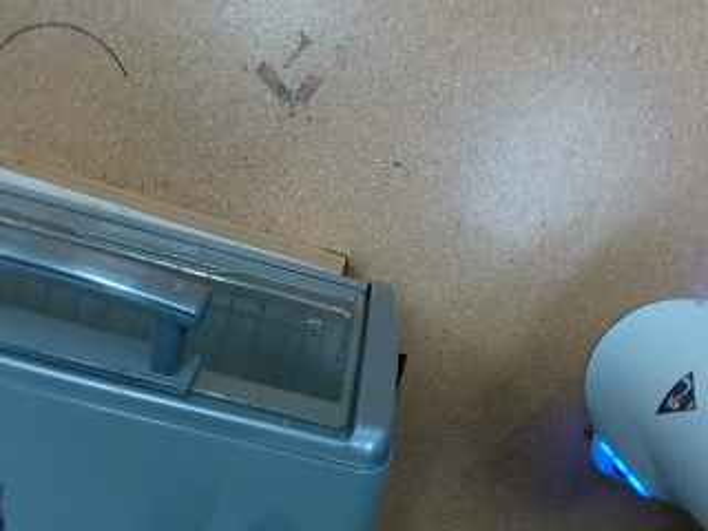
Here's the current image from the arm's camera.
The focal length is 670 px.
In terms of distance to the camera, between the point at column 565, row 414 and the point at column 142, row 509 the larger belongs to the point at column 565, row 414.
When the point at column 656, row 410 and the point at column 503, row 273 are compared by distance to the camera, the closer is the point at column 656, row 410.
Along the camera's viewing axis, the point at column 160, row 131 is 52 cm out.
Measured from the camera, the point at column 651, row 138 is 52 cm away.
In camera coordinates, the point at column 609, row 381 has a depth of 52 cm.
